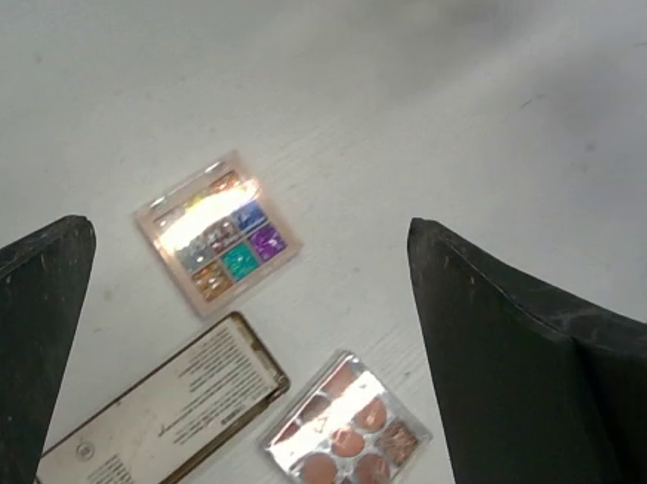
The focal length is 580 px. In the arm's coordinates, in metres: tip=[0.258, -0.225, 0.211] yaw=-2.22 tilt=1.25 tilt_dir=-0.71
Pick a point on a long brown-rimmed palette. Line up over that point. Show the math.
Long brown-rimmed palette: at (162, 421)
Spot straight below the gripper: (201, 315)
Gap right in the picture ≈ -0.017 m
Gap up in the picture ≈ -0.055 m
Picture right, in the arm's axes = (cos(yaw), sin(yaw)) = (cos(-2.22), sin(-2.22)) = (-0.605, -0.797)
Picture up, in the arm's axes = (-sin(yaw), cos(yaw)) = (0.797, -0.605)
Move = gap right × picture right + gap up × picture up = -0.017 × (-0.605, -0.797) + (-0.055) × (0.797, -0.605) = (-0.034, 0.047) m
New position = tip + move = (0.258, -0.225) + (-0.034, 0.047) = (0.224, -0.178) m
Distance to move = √((-0.034)² + 0.047²) = 0.058 m
Lined up already (within 0.02 m)? 0.058 ≥ 0.02, so no
